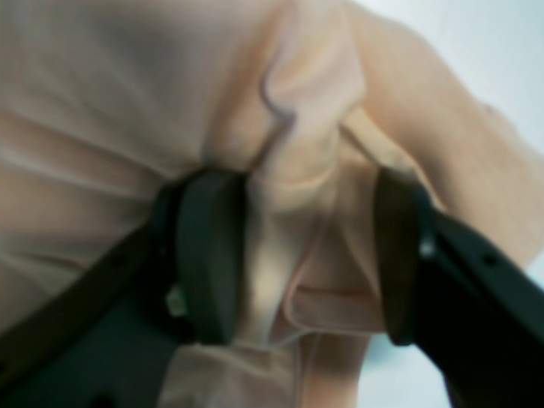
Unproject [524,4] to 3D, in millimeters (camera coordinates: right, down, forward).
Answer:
(66, -52, 105)

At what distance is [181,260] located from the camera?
0.08 metres

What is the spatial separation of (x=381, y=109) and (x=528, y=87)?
0.150 feet

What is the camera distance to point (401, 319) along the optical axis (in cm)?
8.3

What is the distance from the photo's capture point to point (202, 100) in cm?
9.6

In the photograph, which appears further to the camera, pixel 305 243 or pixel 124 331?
pixel 305 243

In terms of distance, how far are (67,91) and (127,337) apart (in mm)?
56

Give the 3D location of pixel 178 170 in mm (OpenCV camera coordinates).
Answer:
(-23, -8, 104)

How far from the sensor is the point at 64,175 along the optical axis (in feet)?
0.35

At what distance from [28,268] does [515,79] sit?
0.15 meters

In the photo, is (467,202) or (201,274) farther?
(467,202)

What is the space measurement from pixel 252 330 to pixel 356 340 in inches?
1.38

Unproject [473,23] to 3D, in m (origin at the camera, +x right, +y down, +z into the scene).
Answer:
(0.054, -0.048, 0.107)

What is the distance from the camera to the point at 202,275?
0.273 ft

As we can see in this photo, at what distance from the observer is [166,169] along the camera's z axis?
0.10m

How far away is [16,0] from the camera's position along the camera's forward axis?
97 mm

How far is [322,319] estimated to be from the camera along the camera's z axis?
0.11m

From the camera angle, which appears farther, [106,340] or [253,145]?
[253,145]

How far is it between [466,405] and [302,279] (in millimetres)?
52

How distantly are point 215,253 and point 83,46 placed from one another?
0.176 feet

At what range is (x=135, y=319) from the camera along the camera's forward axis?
0.08 meters
